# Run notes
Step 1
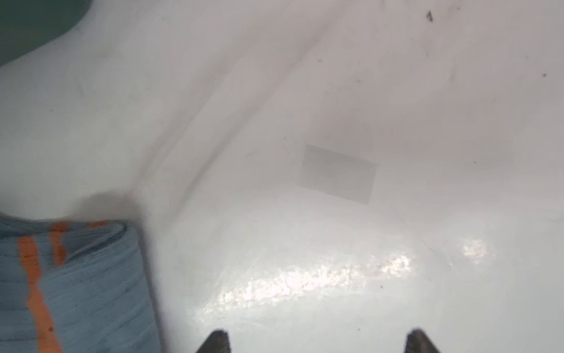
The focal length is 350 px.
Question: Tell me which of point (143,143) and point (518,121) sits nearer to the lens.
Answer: point (518,121)

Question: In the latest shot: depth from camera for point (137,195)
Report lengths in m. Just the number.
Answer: 0.170

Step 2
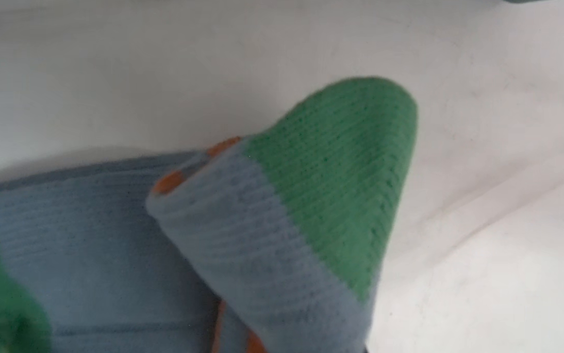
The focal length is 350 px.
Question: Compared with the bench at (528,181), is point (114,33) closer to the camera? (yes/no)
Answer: Yes

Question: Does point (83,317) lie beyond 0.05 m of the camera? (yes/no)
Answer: Yes

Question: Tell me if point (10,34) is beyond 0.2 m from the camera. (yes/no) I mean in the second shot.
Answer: No

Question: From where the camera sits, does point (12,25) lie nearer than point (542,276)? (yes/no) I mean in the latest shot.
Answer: Yes

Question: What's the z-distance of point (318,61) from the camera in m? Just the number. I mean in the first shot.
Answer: 0.138

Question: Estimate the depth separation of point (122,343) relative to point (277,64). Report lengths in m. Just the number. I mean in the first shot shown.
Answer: 0.024

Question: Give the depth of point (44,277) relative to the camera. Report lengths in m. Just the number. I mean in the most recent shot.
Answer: 0.100

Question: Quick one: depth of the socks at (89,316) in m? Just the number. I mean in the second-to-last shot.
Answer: 0.159

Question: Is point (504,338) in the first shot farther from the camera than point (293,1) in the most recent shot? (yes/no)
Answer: Yes

